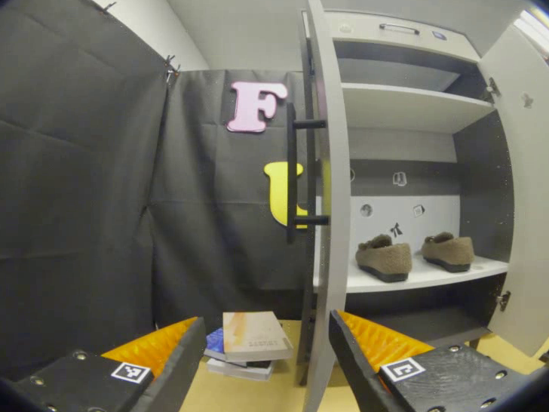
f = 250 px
Q1. For my depth test, please say which of the spot at pixel [282, 85] and the open shoe cabinet at [411, 107] is the farther object.
A1. the spot at pixel [282, 85]

Q2. depth of the spot at pixel [375, 191]
A2. 0.704 metres

Q3. Tell me the distance from the camera to the spot at pixel [400, 210].
A3. 0.691 metres

Q4. Based on this photo, what's the distance between the open shoe cabinet at [411, 107] and the spot at pixel [154, 90]?
A4. 1.151 metres

Q5. If you measured from the camera, would the spot at pixel [191, 114] or the spot at pixel [111, 318] be closer?
A5. the spot at pixel [111, 318]

Q6. please estimate depth for the spot at pixel [259, 170]
A6. 1.011 metres

Q7. What depth does the camera see the spot at pixel [154, 90] at?
A7. 0.991 metres

Q8. What distance separates the spot at pixel [191, 114] from the spot at pixel [259, 170]?
A8. 0.480 metres

